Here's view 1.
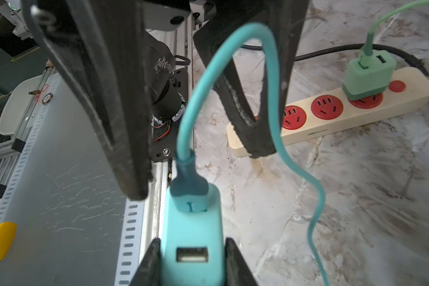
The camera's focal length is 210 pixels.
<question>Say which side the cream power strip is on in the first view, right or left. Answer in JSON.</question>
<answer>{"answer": "right"}</answer>
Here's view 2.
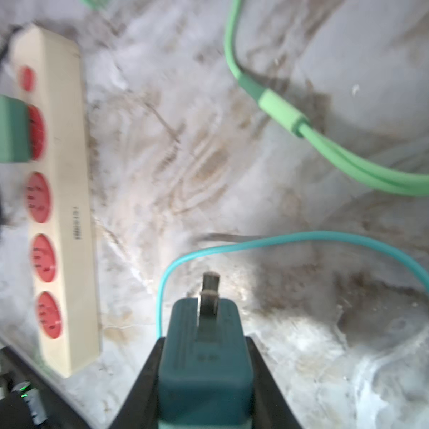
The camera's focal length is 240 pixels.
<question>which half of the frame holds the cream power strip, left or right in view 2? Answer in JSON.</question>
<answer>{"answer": "left"}</answer>
